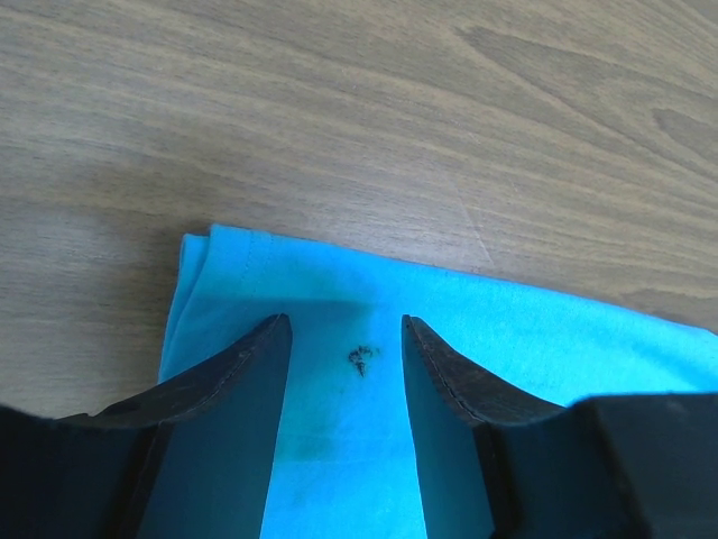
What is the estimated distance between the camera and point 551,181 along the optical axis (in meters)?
0.20

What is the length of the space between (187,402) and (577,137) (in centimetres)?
19.8

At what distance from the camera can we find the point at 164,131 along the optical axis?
0.13 m

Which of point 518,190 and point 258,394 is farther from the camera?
point 518,190

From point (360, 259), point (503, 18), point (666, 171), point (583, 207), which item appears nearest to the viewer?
point (360, 259)

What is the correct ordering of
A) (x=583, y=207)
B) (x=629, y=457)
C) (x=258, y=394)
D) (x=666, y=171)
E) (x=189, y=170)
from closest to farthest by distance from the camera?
(x=629, y=457)
(x=258, y=394)
(x=189, y=170)
(x=583, y=207)
(x=666, y=171)

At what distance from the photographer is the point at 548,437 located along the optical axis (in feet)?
0.14

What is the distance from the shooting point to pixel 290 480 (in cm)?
16.0

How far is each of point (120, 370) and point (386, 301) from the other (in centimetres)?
9.1

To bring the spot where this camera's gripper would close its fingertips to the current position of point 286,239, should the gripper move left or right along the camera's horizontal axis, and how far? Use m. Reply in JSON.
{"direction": "left", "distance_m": 0.019}

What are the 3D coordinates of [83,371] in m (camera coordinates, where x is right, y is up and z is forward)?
(-0.084, -0.029, 0.131)

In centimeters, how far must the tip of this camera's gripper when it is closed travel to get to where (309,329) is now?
1.4

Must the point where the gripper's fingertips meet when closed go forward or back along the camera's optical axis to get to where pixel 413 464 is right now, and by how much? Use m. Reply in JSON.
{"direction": "forward", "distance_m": 0.034}

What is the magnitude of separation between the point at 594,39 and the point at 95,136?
0.21m

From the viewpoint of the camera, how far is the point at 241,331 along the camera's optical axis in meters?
0.14

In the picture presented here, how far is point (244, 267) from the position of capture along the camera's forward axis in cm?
13.6

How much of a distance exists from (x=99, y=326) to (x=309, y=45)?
0.366 ft

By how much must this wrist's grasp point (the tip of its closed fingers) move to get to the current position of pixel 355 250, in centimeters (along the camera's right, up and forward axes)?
(0.3, 2.5, 0.6)

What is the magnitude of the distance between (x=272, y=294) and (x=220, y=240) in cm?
2.5

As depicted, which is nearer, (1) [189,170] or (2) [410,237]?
(1) [189,170]

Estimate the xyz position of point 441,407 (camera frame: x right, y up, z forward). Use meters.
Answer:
(0.014, -0.024, 0.079)

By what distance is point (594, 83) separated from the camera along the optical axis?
0.20m

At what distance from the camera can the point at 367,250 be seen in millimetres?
164

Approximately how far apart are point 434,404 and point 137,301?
0.10 metres

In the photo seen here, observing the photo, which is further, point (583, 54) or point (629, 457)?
point (583, 54)

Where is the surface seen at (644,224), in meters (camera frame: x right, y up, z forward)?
(0.148, 0.027, 0.228)

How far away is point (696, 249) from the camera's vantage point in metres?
0.25
